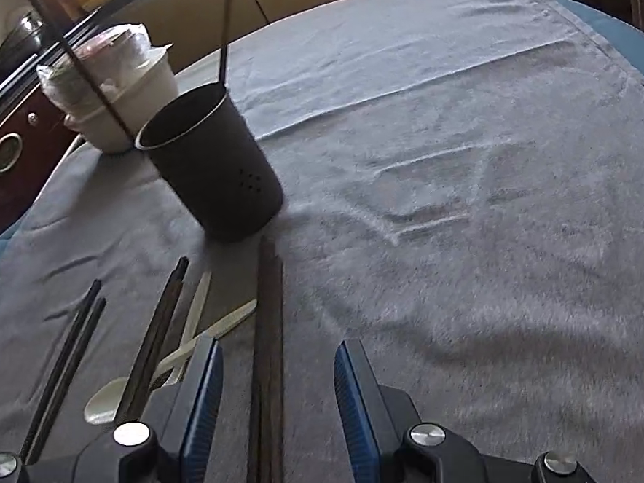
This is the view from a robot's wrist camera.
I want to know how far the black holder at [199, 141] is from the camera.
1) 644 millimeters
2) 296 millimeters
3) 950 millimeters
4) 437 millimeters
2)
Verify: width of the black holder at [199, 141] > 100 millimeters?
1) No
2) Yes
1)
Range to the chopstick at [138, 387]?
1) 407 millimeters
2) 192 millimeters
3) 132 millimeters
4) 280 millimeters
4)
